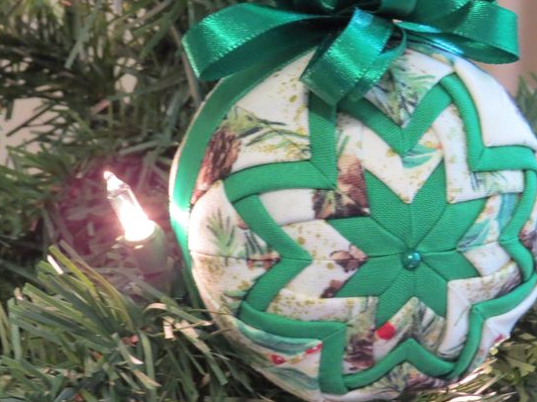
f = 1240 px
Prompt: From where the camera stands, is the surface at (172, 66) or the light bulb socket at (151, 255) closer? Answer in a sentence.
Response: Depth-wise, of the surface at (172, 66) and the light bulb socket at (151, 255), the nearer is the light bulb socket at (151, 255).

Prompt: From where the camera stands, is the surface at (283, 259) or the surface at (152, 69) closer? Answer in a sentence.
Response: Depth-wise, of the surface at (283, 259) and the surface at (152, 69), the nearer is the surface at (283, 259).

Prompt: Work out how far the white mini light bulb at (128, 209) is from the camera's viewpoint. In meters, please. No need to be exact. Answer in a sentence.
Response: In camera coordinates, the white mini light bulb at (128, 209) has a depth of 0.27 m.

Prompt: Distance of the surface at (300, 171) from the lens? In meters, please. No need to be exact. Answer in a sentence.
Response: Relative to the camera, the surface at (300, 171) sits at a depth of 0.26 m.

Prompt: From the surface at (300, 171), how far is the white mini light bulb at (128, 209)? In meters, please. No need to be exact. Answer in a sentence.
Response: The Euclidean distance from the surface at (300, 171) to the white mini light bulb at (128, 209) measures 0.04 m.

